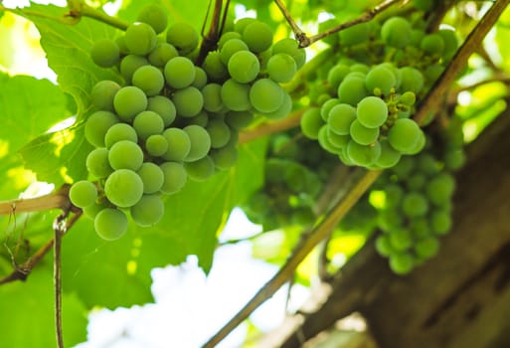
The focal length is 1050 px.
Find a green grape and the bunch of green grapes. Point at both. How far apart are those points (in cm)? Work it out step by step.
Green grape: pixel (123, 188), depth ≈ 42.4 cm
Bunch of green grapes: pixel (173, 113), depth ≈ 46.1 cm
Difference in the image plane ≈ 3.6 cm
Depth difference = 46.1 - 42.4 = 3.7 cm
Straight-line distance = sqrt(difference in the image plane^2 + depth difference^2) = sqrt(3.6^2 + 3.7^2) = 5.2 cm
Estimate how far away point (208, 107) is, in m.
0.477
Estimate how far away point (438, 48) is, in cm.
55.1
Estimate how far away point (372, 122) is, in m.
0.463
